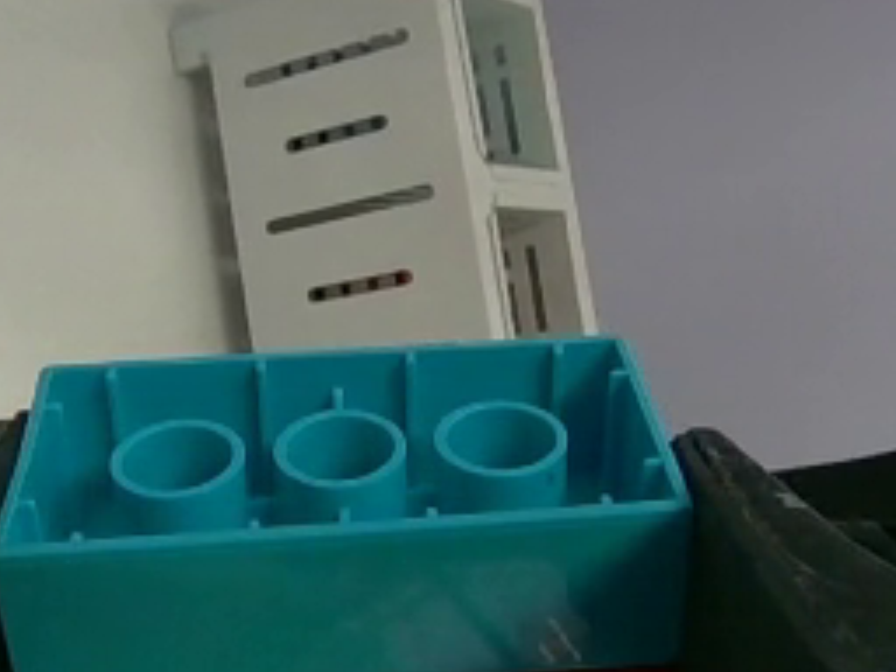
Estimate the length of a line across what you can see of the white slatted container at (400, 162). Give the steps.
Physical size: about 14.9 cm
Edges: (225, 190), (562, 130)
Size in the image = sqrt((562 - 225)^2 + (190 - 130)^2) = 342 px
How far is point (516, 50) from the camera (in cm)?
60.2
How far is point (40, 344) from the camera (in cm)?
48.9
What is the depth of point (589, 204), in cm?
79.2
